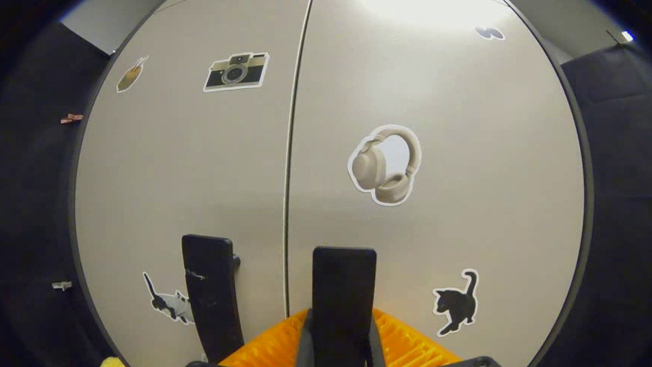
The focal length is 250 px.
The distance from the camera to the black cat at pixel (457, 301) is 12.8 cm.
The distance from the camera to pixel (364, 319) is 10.0 cm.
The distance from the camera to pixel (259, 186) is 14.9 cm.
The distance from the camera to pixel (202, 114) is 16.1 cm.
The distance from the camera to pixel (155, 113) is 16.7 cm.
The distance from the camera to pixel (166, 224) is 15.0 cm.
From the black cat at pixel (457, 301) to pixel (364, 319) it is 7.7 cm.
